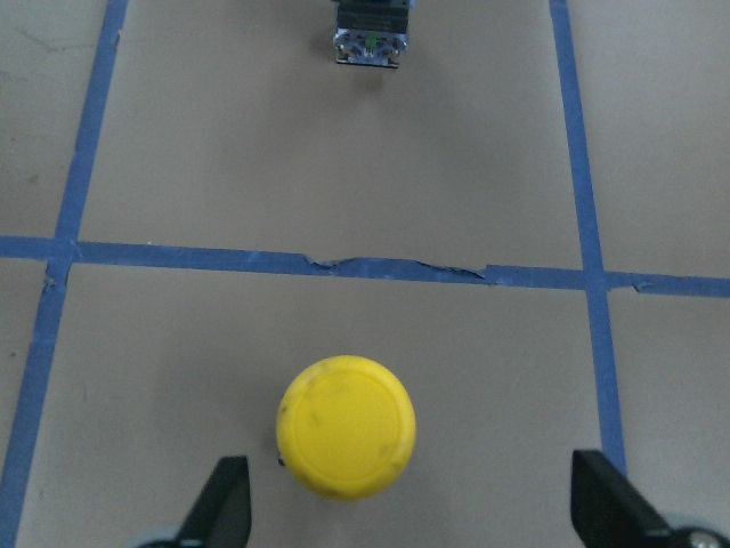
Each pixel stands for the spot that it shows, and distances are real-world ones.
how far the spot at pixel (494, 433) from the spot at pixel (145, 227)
Best guess: 17.6 cm.
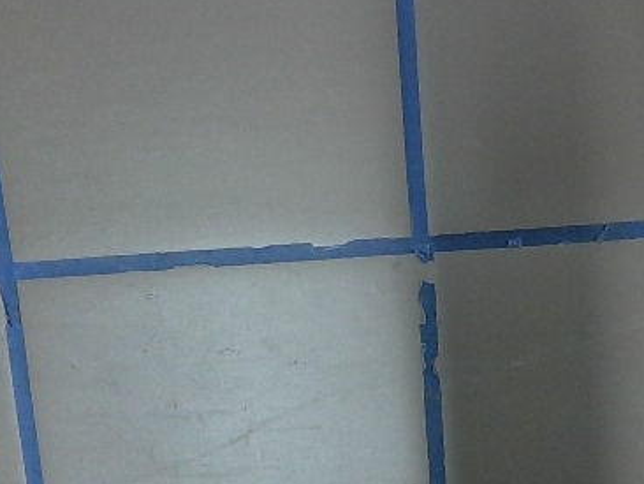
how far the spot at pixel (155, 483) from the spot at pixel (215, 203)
Best guess: 17.3 cm.
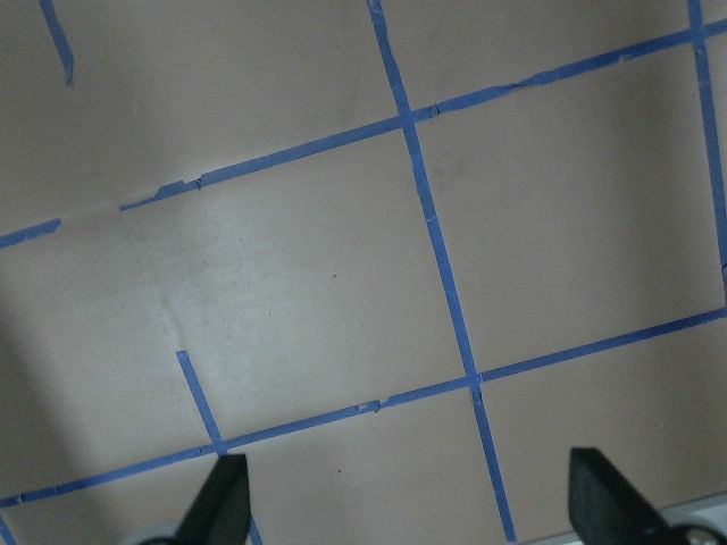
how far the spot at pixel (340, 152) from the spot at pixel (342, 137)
Best guess: 1.2 cm.
